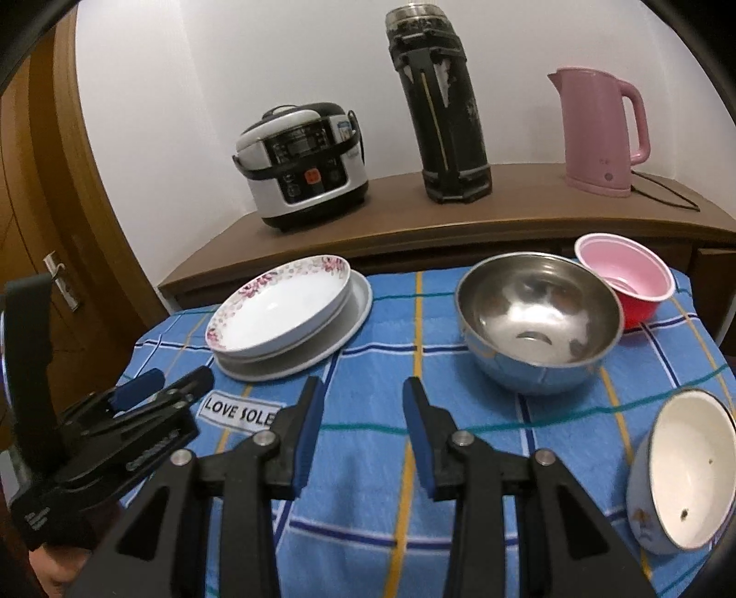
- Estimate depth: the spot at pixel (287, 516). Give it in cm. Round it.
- 15 cm
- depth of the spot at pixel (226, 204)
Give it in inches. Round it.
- 28 in
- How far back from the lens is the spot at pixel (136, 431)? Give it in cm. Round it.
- 9 cm
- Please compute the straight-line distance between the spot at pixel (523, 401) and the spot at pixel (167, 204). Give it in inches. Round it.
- 29 in
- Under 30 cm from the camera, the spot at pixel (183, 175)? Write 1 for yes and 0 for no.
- 0
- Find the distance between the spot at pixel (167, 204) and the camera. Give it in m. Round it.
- 0.51 m
